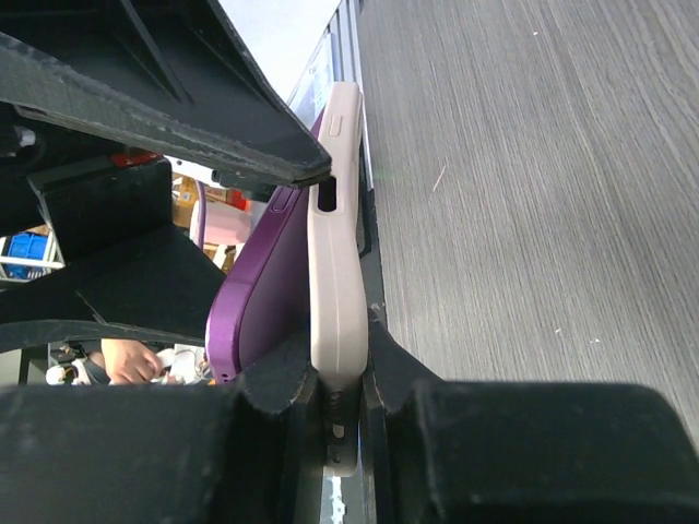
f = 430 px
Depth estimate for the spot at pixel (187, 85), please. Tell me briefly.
Its depth is about 11.0 cm.

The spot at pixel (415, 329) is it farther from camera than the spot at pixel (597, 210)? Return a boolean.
true

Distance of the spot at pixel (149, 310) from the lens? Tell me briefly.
17.2 cm from the camera.

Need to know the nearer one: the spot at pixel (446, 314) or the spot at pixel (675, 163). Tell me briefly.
The spot at pixel (675, 163) is closer.

